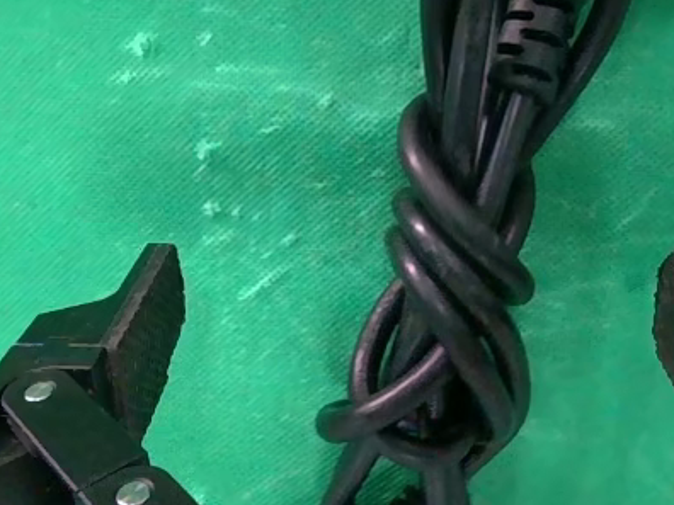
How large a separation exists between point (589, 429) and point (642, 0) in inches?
4.19

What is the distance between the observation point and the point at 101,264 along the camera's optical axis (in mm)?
198

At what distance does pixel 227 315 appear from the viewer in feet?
0.641

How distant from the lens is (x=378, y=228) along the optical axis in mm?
184

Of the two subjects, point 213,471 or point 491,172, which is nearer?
point 491,172

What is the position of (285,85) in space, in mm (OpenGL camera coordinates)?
(-12, 40, -179)

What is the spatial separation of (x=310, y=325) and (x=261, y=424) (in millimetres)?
32

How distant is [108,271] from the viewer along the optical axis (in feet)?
0.647

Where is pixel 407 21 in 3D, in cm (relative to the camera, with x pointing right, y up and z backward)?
(1.7, 5.4, -17.1)

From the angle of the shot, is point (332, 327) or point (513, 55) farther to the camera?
point (332, 327)

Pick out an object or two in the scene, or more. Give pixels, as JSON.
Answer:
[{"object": "power cord", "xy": [470, 240]}]

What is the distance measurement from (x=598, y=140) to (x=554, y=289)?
0.038m

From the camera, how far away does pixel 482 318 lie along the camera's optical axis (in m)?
0.147

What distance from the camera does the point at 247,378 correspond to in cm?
19.9

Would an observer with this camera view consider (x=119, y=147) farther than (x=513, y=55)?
Yes

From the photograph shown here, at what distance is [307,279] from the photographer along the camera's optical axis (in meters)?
0.190

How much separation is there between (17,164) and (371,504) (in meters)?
0.127

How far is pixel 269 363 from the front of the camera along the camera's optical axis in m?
0.197
